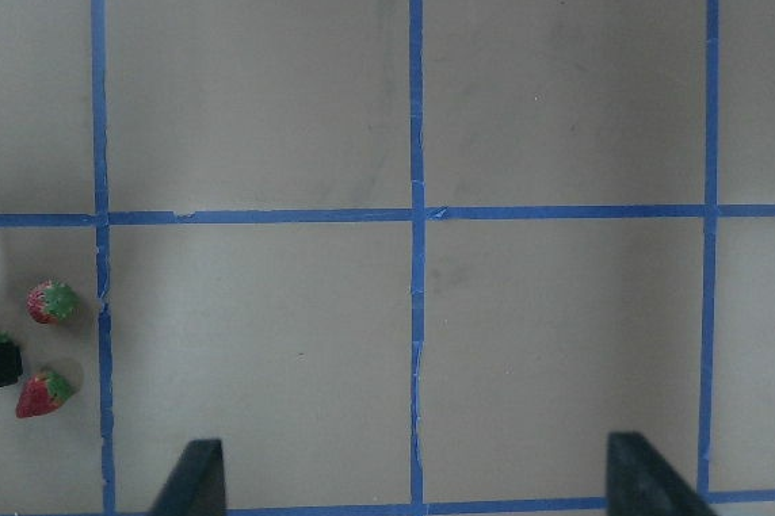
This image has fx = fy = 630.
The gap between the jaw tips and the strawberry near (46, 390) is about 0.392 m.
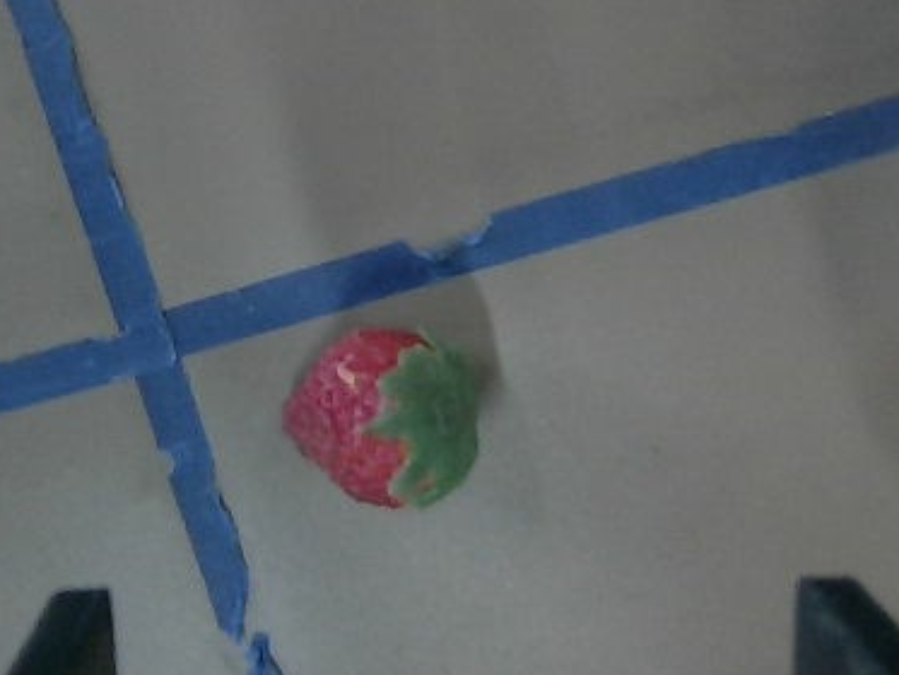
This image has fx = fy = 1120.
The gap between the jaw tips and the strawberry near (384, 413) is about 0.037 m.
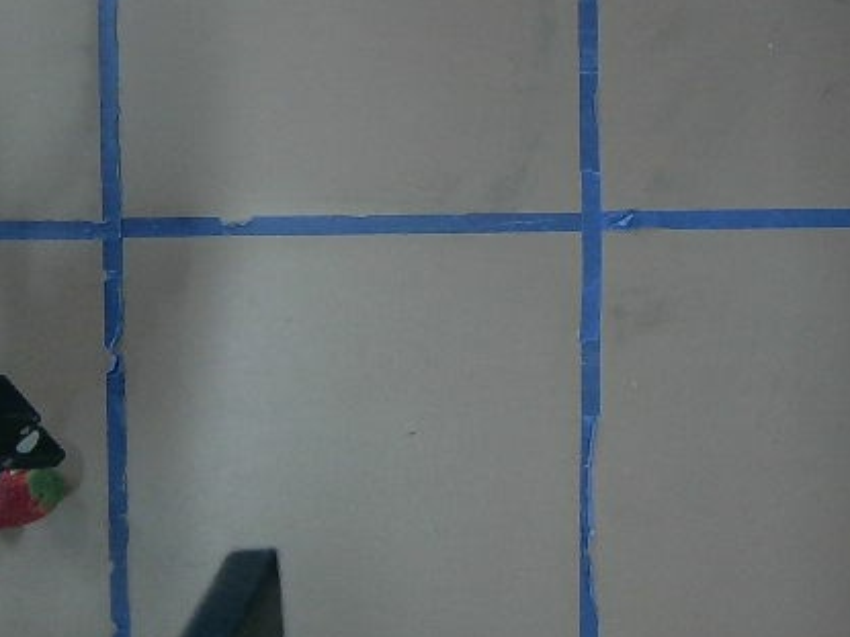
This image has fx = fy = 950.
The gap between the jaw tips and the strawberry is about 0.396 m.
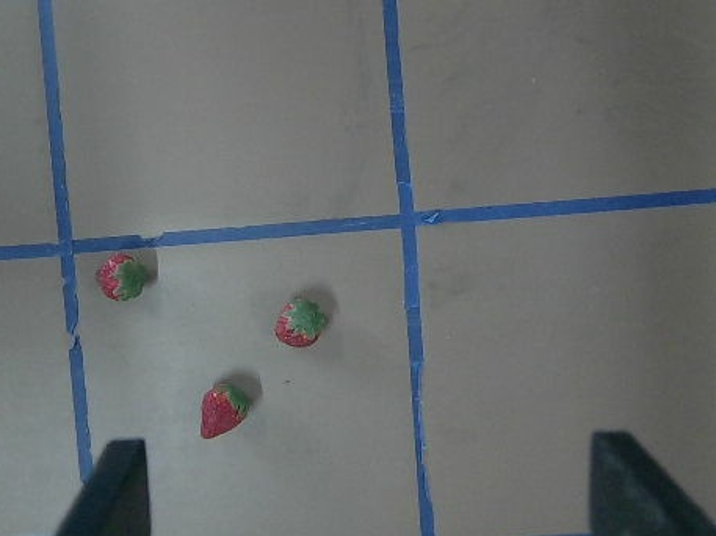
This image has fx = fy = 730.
The gap between the jaw tips and the sharp strawberry near (121, 278) is about 0.364 m.
